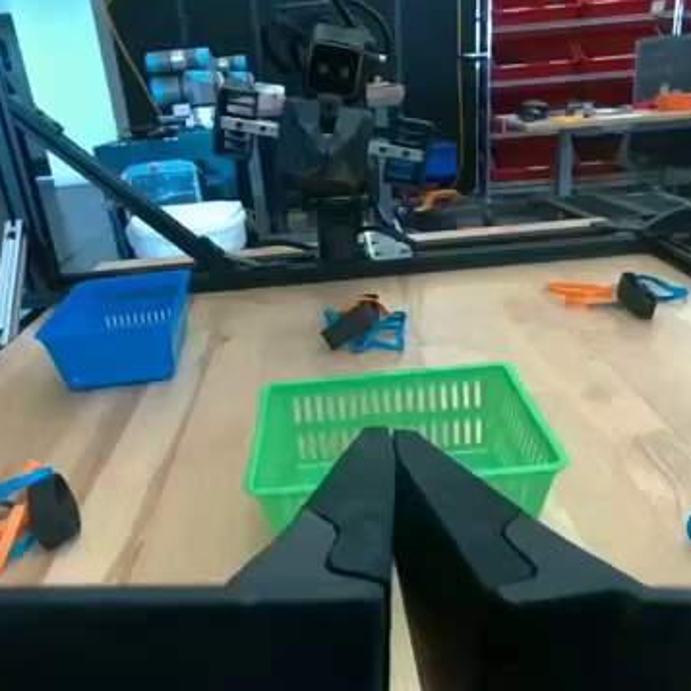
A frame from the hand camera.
Operator: Taking x to grow rightward, would the offset dx = x_centre - x_object for the green basket @ (463, 403) be negative or positive?
A) negative B) positive
Robot: A)
Operator: If a curtain were drawn across the photo starting from the left edge, would the blue basket @ (111, 335) be hidden before the centre is?
A) no B) yes
Robot: B)
